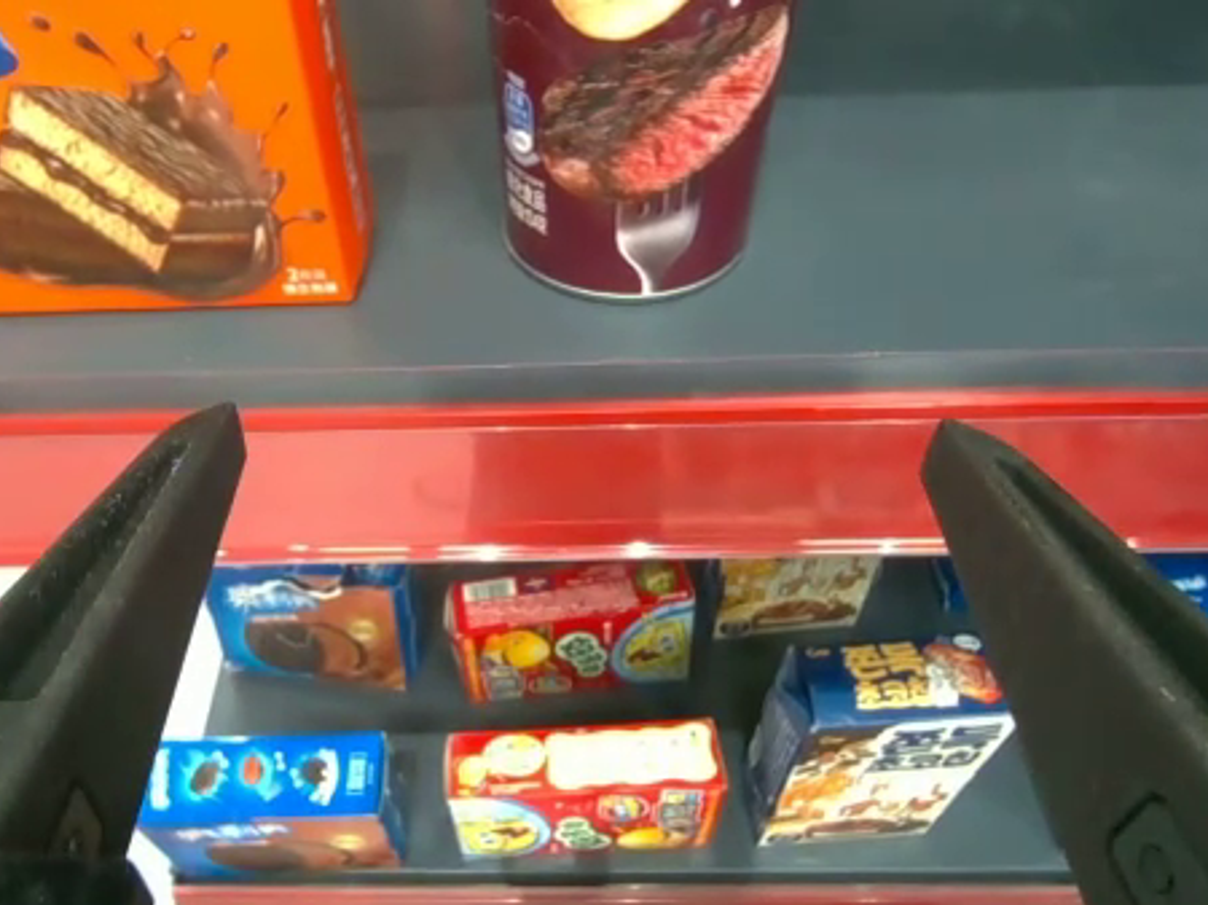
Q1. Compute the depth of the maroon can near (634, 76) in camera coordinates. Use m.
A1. about 0.184 metres

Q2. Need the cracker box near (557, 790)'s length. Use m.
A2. about 0.147 metres

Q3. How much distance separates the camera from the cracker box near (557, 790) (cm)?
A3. about 46.9 centimetres

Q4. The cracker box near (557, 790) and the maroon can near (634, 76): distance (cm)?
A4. about 37.8 centimetres

